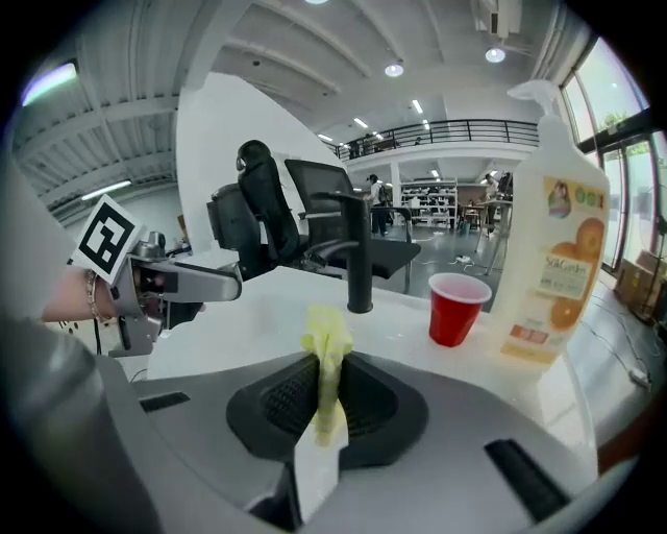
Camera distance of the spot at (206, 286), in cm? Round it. 14
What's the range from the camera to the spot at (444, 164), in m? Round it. 3.82
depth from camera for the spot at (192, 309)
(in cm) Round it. 16
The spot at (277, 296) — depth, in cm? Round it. 35
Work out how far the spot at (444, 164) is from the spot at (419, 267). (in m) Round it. 4.82
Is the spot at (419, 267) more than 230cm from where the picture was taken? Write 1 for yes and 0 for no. 0
